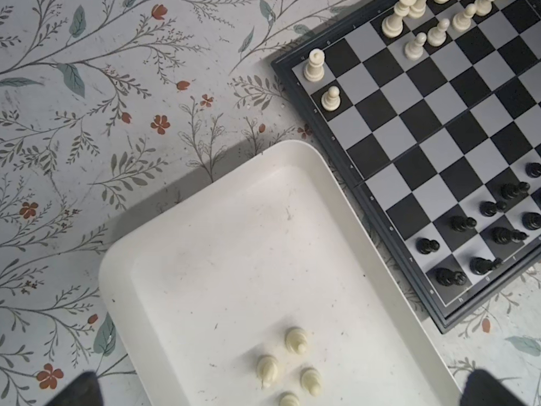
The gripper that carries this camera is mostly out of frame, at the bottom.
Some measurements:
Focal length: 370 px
fingertips to the board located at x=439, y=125, forward component along the gripper's axis only?
[1] 3.0 inches
[2] 5.3 inches
[3] 9.3 inches
3
fingertips to the white tray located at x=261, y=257, forward component along the gripper's axis only?
[1] 3.6 inches
[2] 7.3 inches
[3] 0.9 inches
[4] 1.8 inches
2
fingertips to the black pawn located at x=461, y=223, forward component along the gripper's axis only?
[1] 2.3 inches
[2] 4.1 inches
[3] 7.3 inches
3
From the wrist camera, does the white tray show up left or right of the gripper?
[1] left
[2] right
1
lateral delta fingertips to the black pawn located at x=461, y=223
[1] left 5.8 inches
[2] right 5.8 inches
2
